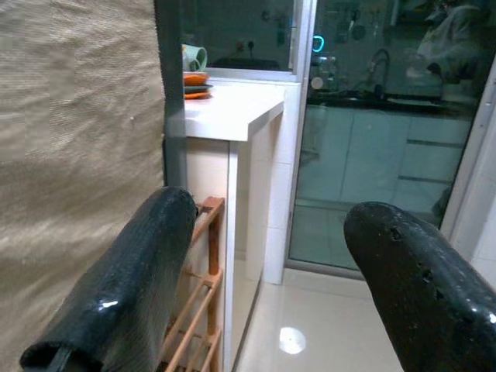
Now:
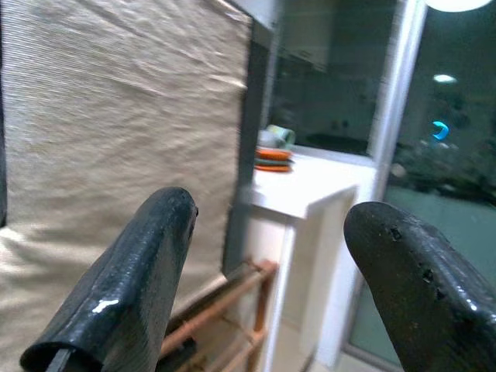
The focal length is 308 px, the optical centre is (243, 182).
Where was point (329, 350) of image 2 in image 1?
[274, 269]
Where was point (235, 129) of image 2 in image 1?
[153, 24]
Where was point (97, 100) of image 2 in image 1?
out of view
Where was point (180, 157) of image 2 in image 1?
[81, 62]
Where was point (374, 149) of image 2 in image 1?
[295, 62]
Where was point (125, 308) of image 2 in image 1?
on the gripper
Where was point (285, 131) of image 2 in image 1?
[197, 49]
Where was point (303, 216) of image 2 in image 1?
[246, 139]
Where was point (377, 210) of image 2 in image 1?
on the gripper
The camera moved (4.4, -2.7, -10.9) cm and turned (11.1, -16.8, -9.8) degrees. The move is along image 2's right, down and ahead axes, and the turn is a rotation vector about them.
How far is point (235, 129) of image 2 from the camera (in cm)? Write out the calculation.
Match in image 1: (153, 24)
Lens distortion: small
Without the rotation = (153, 24) rotated by (-11.1, 16.8, 9.8) degrees = (269, 92)
Shift in y = 92 - 129 = -37 px
Pixels from centre = 92 - 182 = -90 px
Depth = (focal length × move down - pixels from centre × move ahead) / shift = (308 × (-2.7) - (-90) × (-10.9)) / (-37) = (-831.6 - 981) / (-37) = -1812.6 / (-37) = 49.0 cm
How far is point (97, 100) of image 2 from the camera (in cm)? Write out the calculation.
Match in image 1: out of view, so can't triangulate
Depth by eye ≈ 29.6 cm
